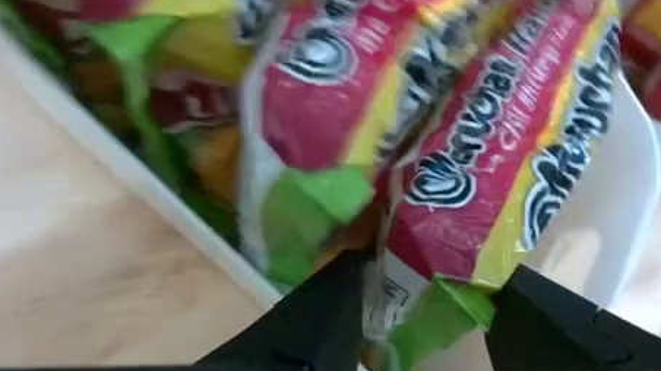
relative depth point (644,307) wrt point (136,46):
18.3 cm
point (174,275) camera distance:
16.7 cm
depth at point (278,47):
9.4 cm
point (161,251) z-depth:
16.6 cm
shallower of point (407,35) and point (623,332):
Point (623,332)
distance from point (644,307) to point (161,251):
28.6 cm
